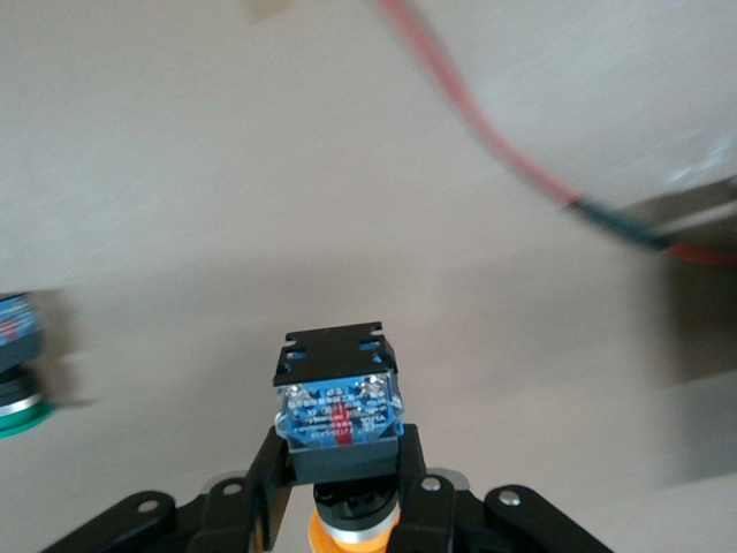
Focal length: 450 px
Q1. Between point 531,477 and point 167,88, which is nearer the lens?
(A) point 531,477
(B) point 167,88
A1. B

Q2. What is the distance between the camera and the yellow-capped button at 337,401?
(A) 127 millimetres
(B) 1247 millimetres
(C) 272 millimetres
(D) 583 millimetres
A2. A

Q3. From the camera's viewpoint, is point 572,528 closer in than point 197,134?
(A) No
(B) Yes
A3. B

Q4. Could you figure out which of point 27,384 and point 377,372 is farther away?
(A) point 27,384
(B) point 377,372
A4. A

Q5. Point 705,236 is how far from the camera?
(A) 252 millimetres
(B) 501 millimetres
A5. A

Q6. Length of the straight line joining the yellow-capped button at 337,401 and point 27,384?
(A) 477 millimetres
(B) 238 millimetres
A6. B

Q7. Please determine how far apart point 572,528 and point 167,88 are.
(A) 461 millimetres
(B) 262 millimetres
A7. B

